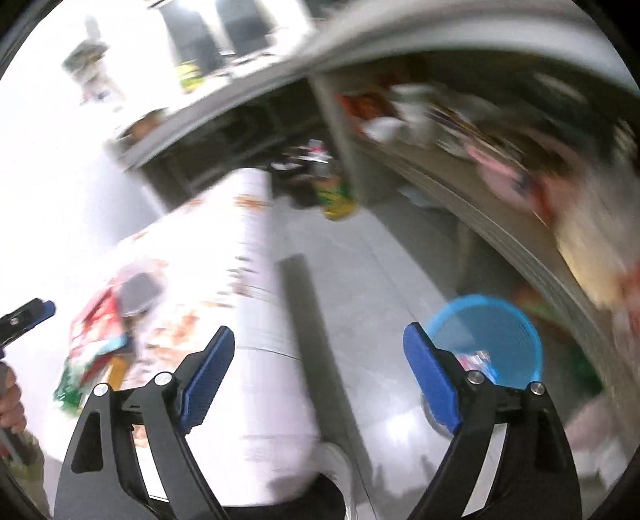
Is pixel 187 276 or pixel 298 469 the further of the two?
pixel 187 276

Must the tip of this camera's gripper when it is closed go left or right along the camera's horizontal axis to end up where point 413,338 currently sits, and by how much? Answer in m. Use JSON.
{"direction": "right", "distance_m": 0.041}

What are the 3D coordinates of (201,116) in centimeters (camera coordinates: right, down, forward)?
(-53.4, -68.9, 90.3)

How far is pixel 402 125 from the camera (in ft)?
2.255

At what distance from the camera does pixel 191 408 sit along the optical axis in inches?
2.42

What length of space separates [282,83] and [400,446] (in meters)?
1.404

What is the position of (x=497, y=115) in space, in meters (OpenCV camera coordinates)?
(0.448, -0.371, 0.399)

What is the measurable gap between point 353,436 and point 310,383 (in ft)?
0.675

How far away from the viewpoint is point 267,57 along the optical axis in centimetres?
117.7

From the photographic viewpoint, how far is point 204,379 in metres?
0.075

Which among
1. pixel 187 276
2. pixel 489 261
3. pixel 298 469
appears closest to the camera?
pixel 298 469

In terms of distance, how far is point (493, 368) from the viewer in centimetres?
44.6

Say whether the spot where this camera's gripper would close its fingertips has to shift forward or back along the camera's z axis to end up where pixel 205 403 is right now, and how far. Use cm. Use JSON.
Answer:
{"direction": "back", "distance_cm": 5.8}

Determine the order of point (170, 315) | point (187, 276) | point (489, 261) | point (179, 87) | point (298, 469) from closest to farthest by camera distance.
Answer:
point (298, 469)
point (170, 315)
point (187, 276)
point (489, 261)
point (179, 87)

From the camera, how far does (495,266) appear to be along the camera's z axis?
670mm

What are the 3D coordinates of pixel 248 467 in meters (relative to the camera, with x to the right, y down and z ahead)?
(-0.054, 0.160, 0.140)

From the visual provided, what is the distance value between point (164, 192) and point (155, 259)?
1.007 meters

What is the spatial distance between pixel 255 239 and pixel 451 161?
0.509 m

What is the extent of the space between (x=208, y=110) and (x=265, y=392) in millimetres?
1167

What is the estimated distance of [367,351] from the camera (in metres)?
0.675

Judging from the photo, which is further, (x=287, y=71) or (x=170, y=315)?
(x=287, y=71)

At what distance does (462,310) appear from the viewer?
43.4 centimetres

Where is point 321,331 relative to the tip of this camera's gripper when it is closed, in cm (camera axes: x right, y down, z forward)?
(1.5, 17.7, 65.1)

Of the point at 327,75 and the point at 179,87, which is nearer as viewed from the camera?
the point at 327,75

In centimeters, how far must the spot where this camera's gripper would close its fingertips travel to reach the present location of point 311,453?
14.7

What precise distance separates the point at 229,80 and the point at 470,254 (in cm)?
159.4

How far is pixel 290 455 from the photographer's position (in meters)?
0.163
